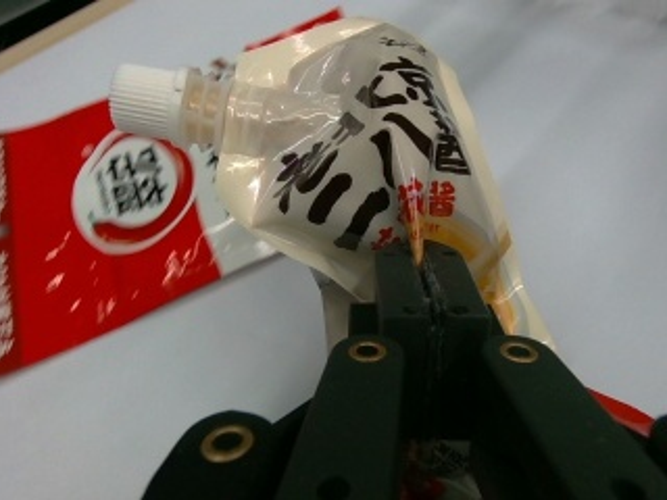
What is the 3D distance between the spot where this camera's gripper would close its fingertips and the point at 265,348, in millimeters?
94

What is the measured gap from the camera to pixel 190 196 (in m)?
0.231

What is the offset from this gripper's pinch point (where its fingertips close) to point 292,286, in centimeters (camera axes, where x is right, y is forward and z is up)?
(-3.8, 8.9, -0.8)

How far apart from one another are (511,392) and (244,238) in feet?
0.546

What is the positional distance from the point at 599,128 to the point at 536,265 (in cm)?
9.4

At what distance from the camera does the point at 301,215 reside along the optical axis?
0.099 meters

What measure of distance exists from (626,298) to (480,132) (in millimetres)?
111

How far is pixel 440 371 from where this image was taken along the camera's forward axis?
7.8 centimetres

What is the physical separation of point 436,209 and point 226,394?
12.1 cm

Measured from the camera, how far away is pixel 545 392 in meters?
0.060

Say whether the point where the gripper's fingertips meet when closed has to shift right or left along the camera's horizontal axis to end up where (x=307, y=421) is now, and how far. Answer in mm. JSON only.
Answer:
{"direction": "left", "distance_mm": 23}

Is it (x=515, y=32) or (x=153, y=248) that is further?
(x=515, y=32)

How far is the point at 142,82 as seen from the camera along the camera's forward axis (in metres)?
0.112

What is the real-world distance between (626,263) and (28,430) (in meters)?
0.249

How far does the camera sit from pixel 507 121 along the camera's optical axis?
0.773ft

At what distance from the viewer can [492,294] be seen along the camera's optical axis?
11.1 centimetres

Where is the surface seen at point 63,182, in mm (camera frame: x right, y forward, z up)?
(-144, 256, 36)

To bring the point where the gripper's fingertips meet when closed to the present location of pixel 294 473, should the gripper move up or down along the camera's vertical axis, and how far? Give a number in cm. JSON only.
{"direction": "down", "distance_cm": 1.6}

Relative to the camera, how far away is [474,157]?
0.108 metres

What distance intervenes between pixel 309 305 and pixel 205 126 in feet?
0.356

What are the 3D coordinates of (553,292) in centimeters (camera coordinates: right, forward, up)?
(9.0, 17.8, -1.8)

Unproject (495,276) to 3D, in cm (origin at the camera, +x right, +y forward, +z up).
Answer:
(4.0, 11.0, -0.7)

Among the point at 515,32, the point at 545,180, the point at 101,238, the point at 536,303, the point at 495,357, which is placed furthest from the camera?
the point at 515,32

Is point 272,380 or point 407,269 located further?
point 272,380

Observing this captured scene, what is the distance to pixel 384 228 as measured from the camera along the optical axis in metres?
0.099

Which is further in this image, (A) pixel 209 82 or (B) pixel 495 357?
(A) pixel 209 82

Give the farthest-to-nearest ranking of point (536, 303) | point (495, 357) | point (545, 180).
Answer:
1. point (545, 180)
2. point (536, 303)
3. point (495, 357)
